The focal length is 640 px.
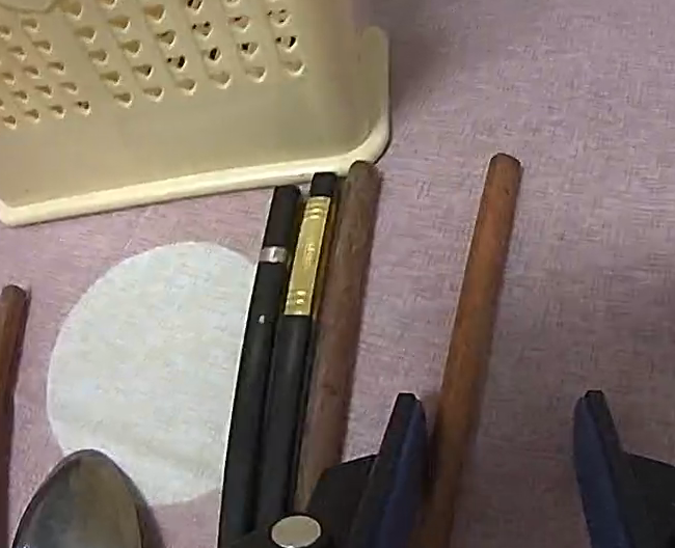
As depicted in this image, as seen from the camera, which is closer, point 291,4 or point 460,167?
point 291,4

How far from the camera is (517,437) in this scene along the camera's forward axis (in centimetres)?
12.4

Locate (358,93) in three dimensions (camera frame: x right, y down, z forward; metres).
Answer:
(0.004, -0.044, 0.155)

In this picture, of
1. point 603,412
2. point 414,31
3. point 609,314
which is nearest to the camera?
point 603,412

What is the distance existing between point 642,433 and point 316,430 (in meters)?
0.067

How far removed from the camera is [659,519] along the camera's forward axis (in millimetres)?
74

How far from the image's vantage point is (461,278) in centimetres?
14.5

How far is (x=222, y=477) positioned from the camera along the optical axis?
0.441 feet

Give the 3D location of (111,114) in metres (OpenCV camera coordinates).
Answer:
(-0.059, -0.039, 0.152)

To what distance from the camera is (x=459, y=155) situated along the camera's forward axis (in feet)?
0.538

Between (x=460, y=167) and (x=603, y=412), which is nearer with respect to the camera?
(x=603, y=412)

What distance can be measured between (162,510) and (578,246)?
11.4 centimetres

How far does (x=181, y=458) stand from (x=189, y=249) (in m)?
0.056

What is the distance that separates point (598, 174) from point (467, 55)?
0.059 m

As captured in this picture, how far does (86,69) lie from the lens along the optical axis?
0.138m

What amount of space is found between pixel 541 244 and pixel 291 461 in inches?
2.98

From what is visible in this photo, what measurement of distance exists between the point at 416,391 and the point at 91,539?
81mm

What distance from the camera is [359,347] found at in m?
0.143

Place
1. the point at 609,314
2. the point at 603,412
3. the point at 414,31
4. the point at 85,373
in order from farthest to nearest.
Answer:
1. the point at 414,31
2. the point at 85,373
3. the point at 609,314
4. the point at 603,412

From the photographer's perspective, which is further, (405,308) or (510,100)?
(510,100)

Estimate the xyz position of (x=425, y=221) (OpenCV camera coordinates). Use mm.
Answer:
(21, -13, 155)

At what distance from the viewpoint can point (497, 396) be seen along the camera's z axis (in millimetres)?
129

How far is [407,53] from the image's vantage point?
189mm
